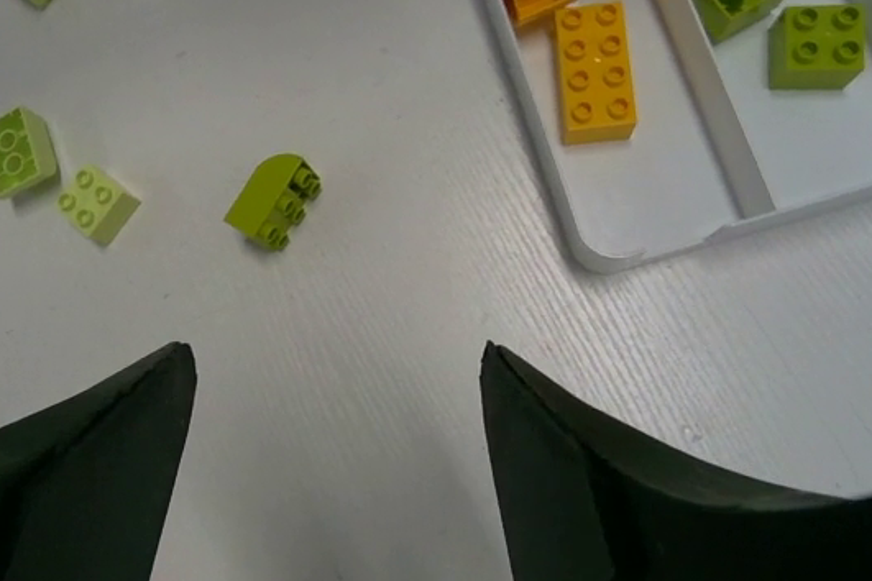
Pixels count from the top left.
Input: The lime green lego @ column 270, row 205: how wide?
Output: About 4 cm.
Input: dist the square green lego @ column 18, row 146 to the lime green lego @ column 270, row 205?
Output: The distance is about 17 cm.
